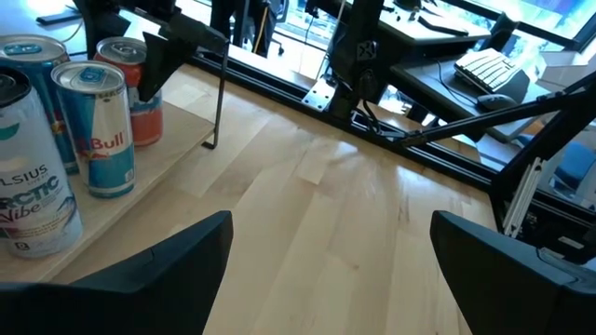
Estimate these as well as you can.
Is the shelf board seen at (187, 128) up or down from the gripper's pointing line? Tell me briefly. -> Move the gripper down.
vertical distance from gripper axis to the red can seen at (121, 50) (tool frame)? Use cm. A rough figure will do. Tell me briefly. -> Go 7 centimeters up.
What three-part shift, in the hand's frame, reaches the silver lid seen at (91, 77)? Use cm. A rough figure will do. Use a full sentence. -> The silver lid seen at (91, 77) is 19 centimeters left, 4 centimeters up and 17 centimeters forward.
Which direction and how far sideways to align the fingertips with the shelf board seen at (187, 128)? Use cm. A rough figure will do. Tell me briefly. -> From here, 18 centimeters left.
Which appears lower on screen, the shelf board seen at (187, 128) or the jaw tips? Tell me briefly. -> The jaw tips are lower in the photo.
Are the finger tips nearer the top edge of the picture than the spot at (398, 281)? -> Yes.
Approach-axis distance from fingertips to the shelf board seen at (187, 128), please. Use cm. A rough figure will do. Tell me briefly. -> I'd say 34 centimeters.
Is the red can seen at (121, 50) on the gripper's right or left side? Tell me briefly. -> Hmm, left.
